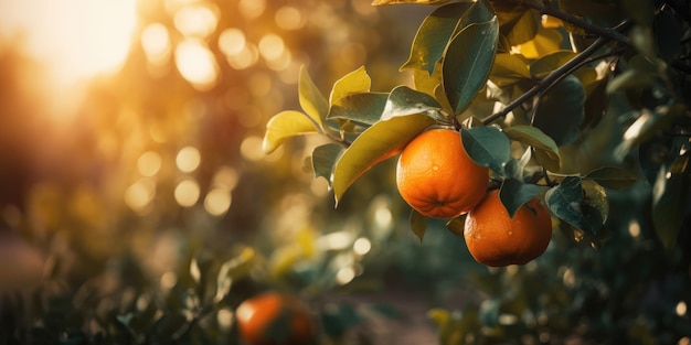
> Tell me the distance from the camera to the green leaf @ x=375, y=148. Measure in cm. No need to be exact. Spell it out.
sixty-two centimetres
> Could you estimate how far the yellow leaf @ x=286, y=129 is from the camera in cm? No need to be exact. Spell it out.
seventy-two centimetres
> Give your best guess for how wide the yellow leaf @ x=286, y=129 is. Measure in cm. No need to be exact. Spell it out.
two centimetres
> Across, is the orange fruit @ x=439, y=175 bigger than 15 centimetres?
no
